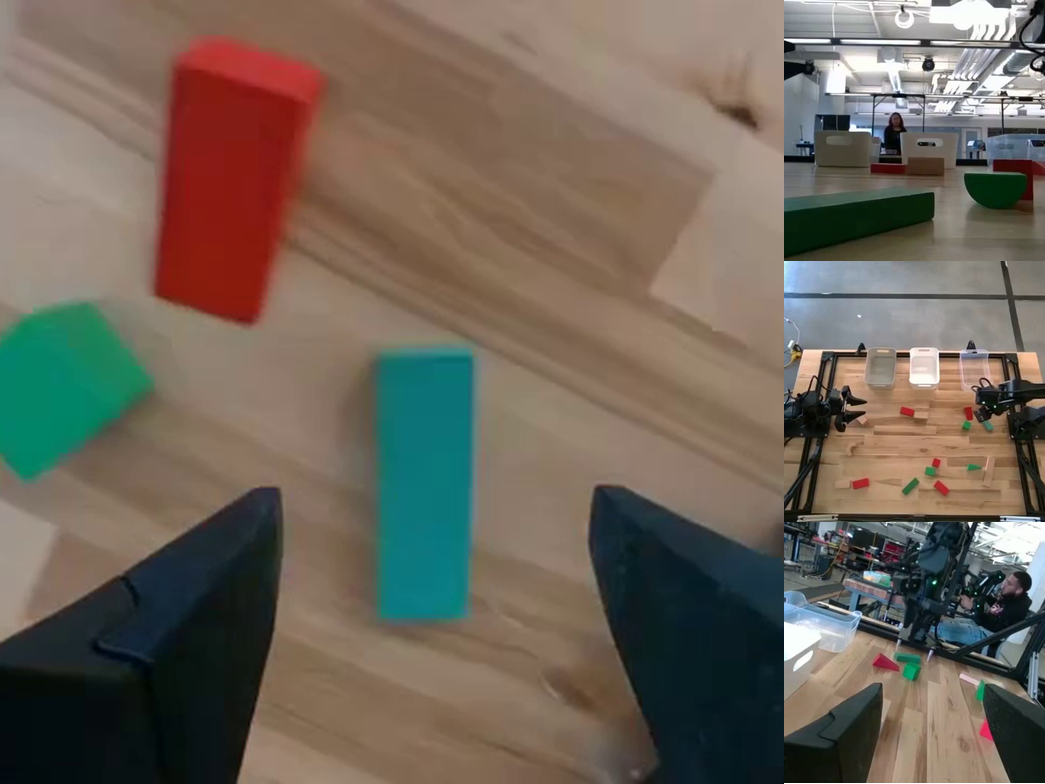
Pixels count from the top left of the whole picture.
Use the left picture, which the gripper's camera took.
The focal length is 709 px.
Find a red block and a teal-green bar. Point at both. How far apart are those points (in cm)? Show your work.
Red block: pixel (229, 179), depth ≈ 16.5 cm
Teal-green bar: pixel (425, 513), depth ≈ 18.8 cm
Gap across the image ≈ 9.4 cm
Depth gap = 18.8 - 16.5 = 2.3 cm
Total distance = √(gap across the image² + depth gap²) = √(9.4² + 2.3²) = 9.7 cm
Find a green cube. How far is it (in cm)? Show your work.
Location: (50, 386)
Edge pixels: (5, 331), (91, 438)
Size in the image = √((91 - 5)² + (438 - 331)²) = 137 px
Actual size ≈ 3.1 cm
Distance from the camera = focal length · actual size / size in the image = 709 · 3.1 / 137 = 16.0 cm
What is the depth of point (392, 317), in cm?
19.0
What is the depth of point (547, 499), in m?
0.201
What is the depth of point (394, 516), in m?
0.189
